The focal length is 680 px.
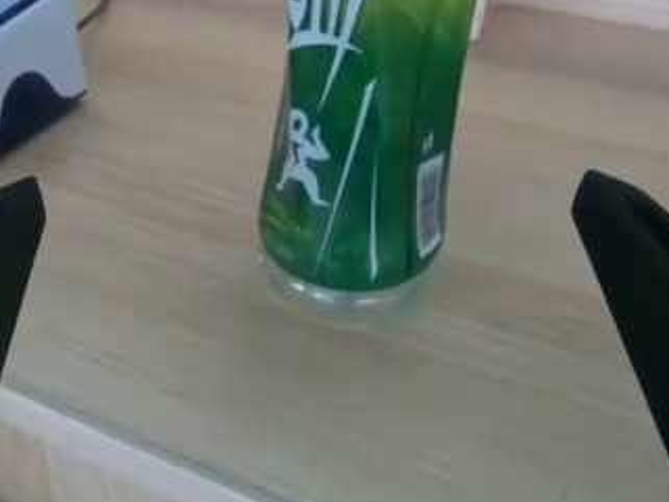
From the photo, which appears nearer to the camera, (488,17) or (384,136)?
(384,136)

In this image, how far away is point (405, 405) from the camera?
23.7cm

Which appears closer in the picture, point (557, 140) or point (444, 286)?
point (444, 286)

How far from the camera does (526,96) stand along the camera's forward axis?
0.446m

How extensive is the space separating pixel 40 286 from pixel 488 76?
330 millimetres

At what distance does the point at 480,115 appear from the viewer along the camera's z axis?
419 mm

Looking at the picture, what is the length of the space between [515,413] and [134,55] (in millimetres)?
348

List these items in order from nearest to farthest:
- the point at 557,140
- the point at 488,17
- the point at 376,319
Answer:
the point at 376,319
the point at 557,140
the point at 488,17

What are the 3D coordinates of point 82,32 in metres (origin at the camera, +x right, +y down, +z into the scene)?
(-0.186, -0.162, 0.485)

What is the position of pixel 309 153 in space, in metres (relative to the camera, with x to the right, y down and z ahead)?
(-0.008, -0.032, 0.224)

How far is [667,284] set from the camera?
0.101m

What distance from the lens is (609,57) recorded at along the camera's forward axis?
506mm

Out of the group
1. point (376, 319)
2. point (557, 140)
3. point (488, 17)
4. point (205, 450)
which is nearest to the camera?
point (205, 450)

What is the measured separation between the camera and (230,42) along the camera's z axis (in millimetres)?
486

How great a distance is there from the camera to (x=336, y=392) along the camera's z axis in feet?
0.781

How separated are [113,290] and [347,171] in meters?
0.109

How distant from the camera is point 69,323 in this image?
0.820 feet

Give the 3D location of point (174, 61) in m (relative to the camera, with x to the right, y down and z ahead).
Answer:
(-0.109, -0.130, 0.454)

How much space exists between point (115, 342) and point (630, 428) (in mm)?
179

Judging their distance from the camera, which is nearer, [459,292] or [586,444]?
[586,444]

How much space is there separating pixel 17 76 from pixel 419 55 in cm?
22.5

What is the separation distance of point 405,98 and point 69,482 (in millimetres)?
177

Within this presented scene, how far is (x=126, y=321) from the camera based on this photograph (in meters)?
0.254
